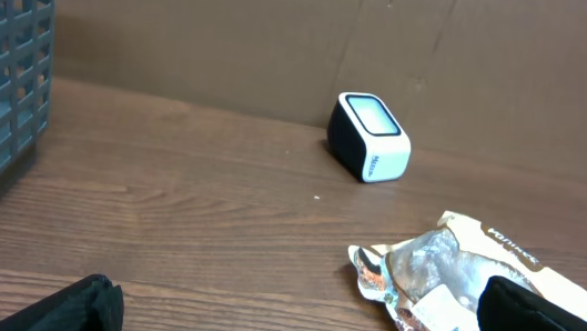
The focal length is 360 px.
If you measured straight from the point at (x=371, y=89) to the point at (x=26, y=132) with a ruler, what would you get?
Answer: 19.2 in.
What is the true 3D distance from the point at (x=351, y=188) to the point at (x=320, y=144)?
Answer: 4.7 in.
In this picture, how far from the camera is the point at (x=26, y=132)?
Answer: 12.4 in.
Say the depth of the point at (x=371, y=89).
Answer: 24.3 in.
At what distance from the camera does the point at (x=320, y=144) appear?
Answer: 23.0 in.
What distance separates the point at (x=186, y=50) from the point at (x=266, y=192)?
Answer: 11.1 in.
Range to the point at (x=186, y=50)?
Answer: 22.2 in.
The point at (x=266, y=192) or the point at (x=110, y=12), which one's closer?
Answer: The point at (x=266, y=192).
